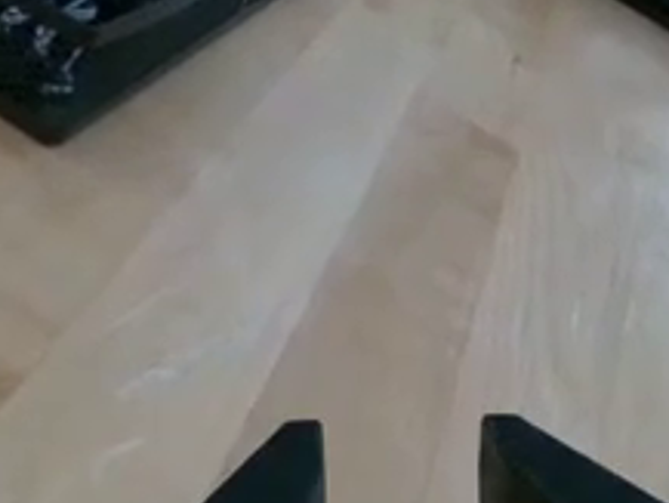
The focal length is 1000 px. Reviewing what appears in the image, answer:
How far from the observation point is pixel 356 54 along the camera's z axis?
0.400 meters

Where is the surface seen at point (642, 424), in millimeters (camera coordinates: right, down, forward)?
(93, 52, 304)

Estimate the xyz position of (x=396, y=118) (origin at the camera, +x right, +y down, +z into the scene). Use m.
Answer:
(0.023, -0.049, 0.375)

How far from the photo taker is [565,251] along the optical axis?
36.0cm

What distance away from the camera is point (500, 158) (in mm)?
390

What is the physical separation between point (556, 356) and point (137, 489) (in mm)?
153

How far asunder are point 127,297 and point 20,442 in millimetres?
53

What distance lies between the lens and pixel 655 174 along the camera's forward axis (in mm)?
446

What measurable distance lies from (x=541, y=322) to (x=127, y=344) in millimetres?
144

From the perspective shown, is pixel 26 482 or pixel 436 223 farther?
pixel 436 223

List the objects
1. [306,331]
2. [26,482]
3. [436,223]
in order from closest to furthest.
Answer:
[26,482] → [306,331] → [436,223]

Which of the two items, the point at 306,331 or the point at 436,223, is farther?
the point at 436,223

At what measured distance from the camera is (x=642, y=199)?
0.423 meters

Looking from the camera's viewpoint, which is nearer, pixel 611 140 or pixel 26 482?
pixel 26 482

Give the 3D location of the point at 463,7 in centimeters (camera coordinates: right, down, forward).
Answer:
(6.2, -11.8, 49.0)

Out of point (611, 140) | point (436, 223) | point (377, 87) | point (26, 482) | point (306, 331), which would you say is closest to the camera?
point (26, 482)

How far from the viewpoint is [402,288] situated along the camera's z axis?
29.9 cm

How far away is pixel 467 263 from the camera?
0.324 metres

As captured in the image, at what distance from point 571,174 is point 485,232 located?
3.20 inches

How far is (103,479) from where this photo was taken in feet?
0.660

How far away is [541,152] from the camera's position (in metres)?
0.410

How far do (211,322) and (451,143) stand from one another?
0.162 meters

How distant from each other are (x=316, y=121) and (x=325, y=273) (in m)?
0.079
